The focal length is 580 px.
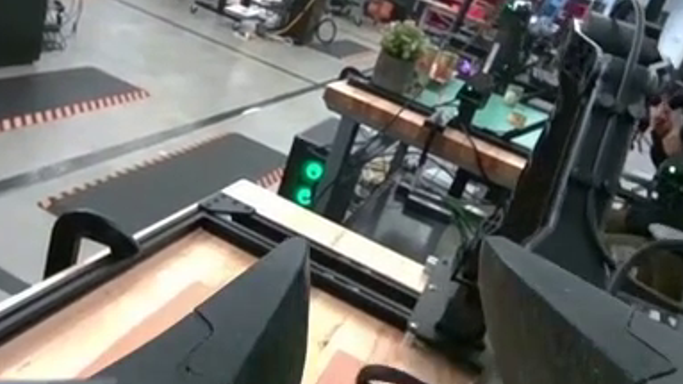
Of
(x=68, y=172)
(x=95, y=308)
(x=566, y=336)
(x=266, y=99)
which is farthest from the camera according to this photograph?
(x=266, y=99)

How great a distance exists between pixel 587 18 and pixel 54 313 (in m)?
0.572

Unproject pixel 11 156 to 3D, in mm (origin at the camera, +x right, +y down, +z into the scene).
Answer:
(-1422, -156, 2490)

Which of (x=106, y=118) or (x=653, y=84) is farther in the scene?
(x=106, y=118)

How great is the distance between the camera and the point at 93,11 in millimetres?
4920

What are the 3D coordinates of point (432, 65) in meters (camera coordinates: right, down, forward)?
(0.329, -0.460, 2.070)

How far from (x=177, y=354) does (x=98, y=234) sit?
632mm

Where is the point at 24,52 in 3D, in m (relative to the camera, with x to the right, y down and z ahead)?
(-1.870, -0.823, 3.373)

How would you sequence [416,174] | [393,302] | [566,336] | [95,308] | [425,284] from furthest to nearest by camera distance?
[416,174] > [425,284] > [393,302] > [95,308] > [566,336]

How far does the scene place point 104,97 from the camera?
337.5cm

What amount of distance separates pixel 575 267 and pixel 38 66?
147.04 inches

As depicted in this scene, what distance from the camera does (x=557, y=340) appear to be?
0.250 feet

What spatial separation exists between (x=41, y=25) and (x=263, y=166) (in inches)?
63.32

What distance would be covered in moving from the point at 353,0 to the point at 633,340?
5.684m

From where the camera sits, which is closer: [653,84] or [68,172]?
[653,84]

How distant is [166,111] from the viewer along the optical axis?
347.6 cm

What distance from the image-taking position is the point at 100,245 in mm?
662

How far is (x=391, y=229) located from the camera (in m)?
2.663

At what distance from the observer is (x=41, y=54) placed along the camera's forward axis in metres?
3.672

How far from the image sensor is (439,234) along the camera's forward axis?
272.5cm

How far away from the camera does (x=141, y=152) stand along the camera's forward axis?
9.569 feet

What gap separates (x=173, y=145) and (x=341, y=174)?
1.289 metres

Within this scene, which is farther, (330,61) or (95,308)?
(330,61)
